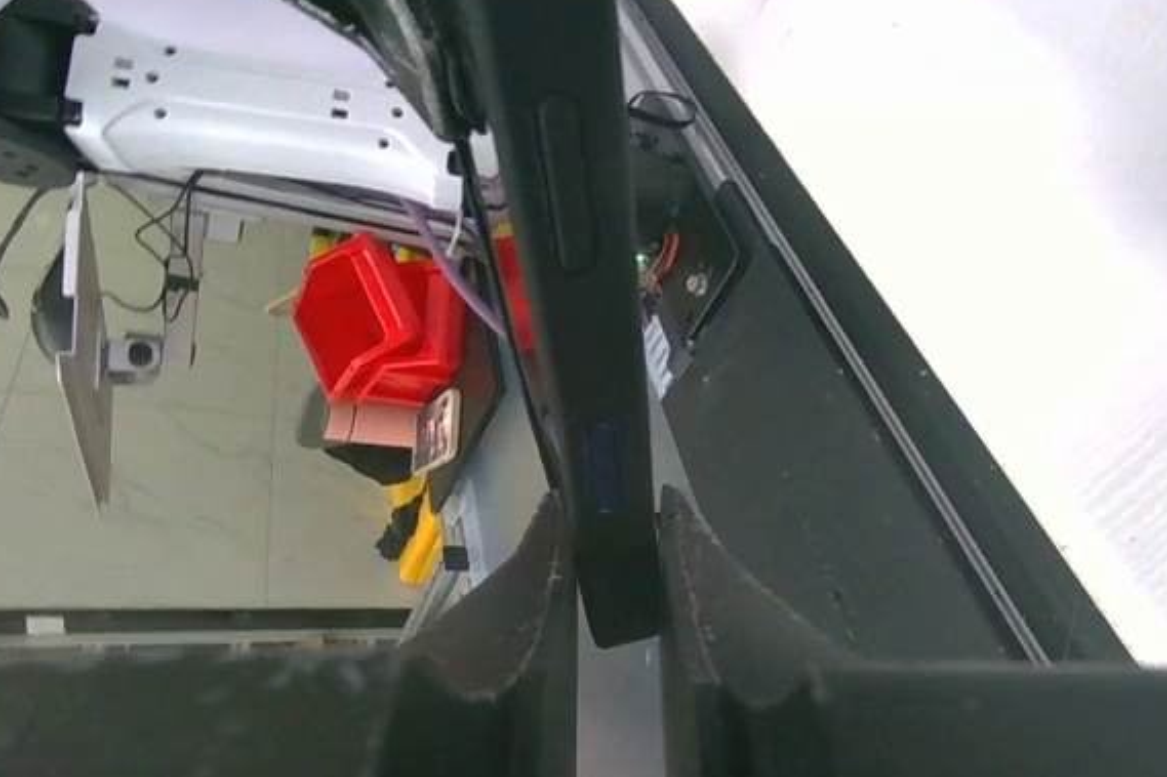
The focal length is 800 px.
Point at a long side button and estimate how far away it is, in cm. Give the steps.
Position in the image: (562, 181)
Edge pixels: (555, 96), (578, 271)
Span in pixels = √((578 − 555)² + (271 − 96)²) = 177 px
Real span ≈ 1.8 cm
Distance from the camera = focal length × real span ÷ span in pixels = 800 × 1.8 ÷ 177 = 8.1 cm
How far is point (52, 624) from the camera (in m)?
2.292
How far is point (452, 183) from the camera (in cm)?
43.6
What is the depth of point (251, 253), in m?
3.417
